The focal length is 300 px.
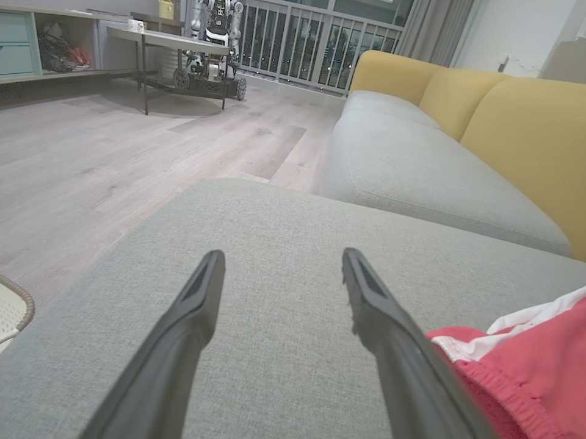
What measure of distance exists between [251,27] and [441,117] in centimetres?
256.7

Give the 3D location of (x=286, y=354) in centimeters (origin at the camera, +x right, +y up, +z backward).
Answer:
(-0.5, -10.3, -22.9)

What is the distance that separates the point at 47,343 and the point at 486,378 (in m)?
0.30

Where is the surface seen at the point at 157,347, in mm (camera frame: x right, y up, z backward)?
(-30, -28, -65)

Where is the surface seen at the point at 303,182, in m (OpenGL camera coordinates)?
(0.048, 0.178, -1.432)

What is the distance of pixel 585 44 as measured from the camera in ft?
4.03

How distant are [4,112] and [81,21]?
76.0 centimetres

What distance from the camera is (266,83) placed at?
135.04 inches

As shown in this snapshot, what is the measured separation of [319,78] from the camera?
3461 millimetres

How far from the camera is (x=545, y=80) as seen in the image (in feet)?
3.43

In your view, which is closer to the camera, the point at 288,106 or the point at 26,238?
the point at 26,238

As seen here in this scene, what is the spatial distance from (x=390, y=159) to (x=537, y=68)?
141.0 cm

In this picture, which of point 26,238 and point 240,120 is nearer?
point 26,238

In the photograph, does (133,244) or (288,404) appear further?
(133,244)

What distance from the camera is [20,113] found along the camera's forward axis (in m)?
1.46

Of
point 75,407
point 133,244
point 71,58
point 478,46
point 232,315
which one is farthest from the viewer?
point 478,46

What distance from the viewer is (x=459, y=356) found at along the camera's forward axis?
0.659ft

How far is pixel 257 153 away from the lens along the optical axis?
162.4 cm

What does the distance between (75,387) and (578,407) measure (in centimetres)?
32.5

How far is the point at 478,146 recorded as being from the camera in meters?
1.30

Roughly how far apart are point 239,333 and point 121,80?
286.7 cm

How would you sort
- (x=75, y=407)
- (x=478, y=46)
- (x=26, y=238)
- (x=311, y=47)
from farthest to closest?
(x=311, y=47), (x=478, y=46), (x=26, y=238), (x=75, y=407)

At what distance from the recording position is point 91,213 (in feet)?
3.15
